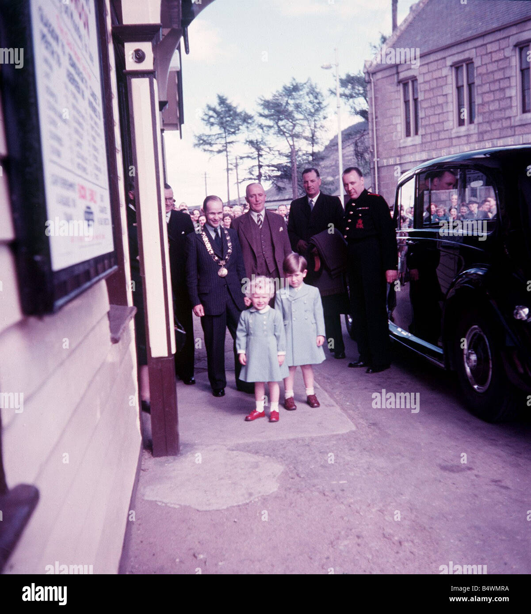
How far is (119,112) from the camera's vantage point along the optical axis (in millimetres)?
4996

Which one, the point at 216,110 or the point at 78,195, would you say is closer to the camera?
the point at 78,195

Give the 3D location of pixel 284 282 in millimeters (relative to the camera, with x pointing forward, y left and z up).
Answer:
(5730, -178, 230)

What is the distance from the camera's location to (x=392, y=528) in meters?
3.10

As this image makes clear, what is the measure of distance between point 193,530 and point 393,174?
24.9 meters

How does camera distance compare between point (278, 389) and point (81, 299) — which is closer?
point (81, 299)

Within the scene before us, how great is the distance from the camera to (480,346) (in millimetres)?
4590

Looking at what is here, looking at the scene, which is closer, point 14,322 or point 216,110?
point 14,322

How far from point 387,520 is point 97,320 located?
1807 millimetres

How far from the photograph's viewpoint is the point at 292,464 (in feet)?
13.0

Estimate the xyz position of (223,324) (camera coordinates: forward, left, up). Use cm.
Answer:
(568, 39, -16)

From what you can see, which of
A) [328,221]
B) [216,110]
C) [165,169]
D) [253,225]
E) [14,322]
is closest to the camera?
[14,322]

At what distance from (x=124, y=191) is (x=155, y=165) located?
1.02 feet

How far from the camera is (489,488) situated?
3.53 meters

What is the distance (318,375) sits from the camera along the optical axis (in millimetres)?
6379

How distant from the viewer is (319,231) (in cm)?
705

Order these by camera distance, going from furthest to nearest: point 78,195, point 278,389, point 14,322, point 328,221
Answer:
point 328,221 > point 278,389 > point 78,195 > point 14,322

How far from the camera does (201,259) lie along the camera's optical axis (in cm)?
560

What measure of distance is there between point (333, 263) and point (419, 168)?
1368mm

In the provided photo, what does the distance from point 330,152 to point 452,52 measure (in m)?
29.7

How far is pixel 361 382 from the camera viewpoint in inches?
238

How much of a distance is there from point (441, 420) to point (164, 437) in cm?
213

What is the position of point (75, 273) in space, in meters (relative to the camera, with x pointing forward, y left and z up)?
(1.77, 0.55, 0.10)
